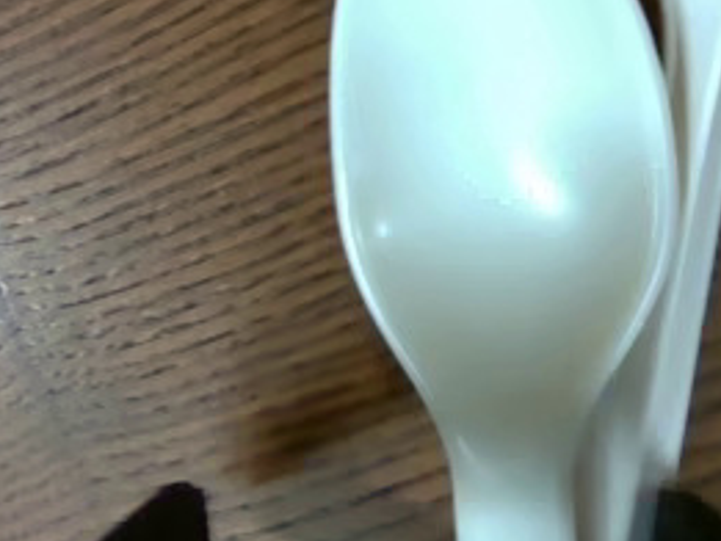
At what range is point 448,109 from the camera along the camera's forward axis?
86mm

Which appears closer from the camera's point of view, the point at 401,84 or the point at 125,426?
the point at 401,84

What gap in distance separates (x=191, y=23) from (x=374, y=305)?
35 millimetres

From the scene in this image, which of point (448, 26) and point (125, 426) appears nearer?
point (448, 26)

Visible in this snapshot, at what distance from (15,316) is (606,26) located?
0.073m

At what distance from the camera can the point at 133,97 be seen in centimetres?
9.7

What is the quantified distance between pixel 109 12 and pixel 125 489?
5.5cm

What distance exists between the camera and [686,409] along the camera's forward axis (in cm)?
9.6

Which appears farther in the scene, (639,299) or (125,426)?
(125,426)

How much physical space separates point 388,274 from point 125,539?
0.034 metres

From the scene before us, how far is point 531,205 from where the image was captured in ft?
0.285

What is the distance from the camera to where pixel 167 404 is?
0.350 feet

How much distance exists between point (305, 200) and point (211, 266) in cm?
1.3

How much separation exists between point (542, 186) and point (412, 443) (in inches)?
1.36

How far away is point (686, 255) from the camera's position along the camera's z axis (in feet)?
0.290

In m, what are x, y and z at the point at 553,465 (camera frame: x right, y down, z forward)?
(0.020, 0.020, 0.094)

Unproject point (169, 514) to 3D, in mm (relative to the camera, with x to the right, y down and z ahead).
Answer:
(-17, 22, 87)

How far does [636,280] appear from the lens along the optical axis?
0.286ft

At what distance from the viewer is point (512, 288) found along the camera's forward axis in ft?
0.294

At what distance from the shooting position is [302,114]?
0.094 m

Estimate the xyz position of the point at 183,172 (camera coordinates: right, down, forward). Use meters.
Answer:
(-0.019, -0.011, 0.098)
